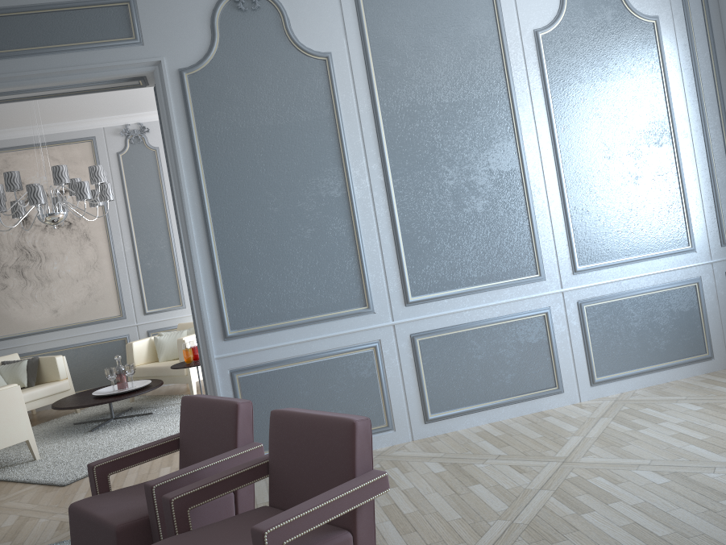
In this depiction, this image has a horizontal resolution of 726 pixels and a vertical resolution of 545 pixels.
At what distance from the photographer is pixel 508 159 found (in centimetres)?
409

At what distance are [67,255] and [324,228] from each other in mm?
4150

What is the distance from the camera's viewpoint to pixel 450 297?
13.2 ft

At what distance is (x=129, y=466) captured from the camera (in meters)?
2.85

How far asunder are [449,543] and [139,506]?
3.67ft

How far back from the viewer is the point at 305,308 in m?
3.86

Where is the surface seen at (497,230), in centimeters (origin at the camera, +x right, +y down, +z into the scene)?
(77, -24, 408)

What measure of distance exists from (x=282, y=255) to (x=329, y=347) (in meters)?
0.56

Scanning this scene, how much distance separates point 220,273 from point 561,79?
226 cm

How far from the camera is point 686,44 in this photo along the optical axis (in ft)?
14.2

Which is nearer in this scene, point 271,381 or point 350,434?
point 350,434

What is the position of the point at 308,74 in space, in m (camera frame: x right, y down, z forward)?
(-0.30, -1.07, 3.84)

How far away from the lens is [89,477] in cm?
279

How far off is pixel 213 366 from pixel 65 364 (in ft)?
10.9

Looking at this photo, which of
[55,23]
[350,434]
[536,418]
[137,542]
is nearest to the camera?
[350,434]

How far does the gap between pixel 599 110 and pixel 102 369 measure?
5.28 m

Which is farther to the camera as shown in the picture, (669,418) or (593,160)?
(593,160)

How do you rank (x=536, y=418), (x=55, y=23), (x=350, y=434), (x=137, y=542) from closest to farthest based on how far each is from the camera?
(x=350, y=434), (x=137, y=542), (x=55, y=23), (x=536, y=418)

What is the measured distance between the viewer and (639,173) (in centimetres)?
427

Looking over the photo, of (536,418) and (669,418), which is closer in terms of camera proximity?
(669,418)

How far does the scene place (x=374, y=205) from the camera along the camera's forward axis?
3.93 m

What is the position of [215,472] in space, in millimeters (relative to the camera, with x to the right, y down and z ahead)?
(-518, 703, 2534)

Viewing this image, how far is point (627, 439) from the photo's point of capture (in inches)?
136
